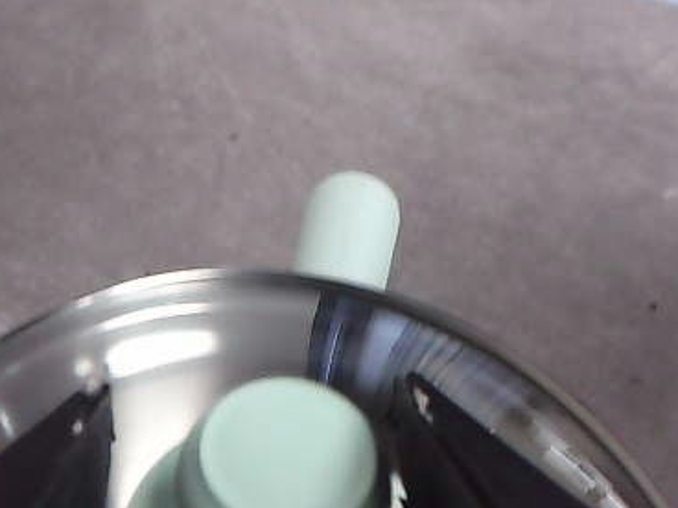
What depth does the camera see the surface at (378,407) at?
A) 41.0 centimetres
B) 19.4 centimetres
B

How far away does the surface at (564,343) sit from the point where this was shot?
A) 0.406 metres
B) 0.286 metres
A

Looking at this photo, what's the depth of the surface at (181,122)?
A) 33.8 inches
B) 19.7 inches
B

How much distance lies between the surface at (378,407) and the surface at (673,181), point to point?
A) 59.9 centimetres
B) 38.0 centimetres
B

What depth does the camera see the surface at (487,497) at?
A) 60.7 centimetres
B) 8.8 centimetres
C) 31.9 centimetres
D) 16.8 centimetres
B

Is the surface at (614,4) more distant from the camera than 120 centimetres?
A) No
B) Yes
A

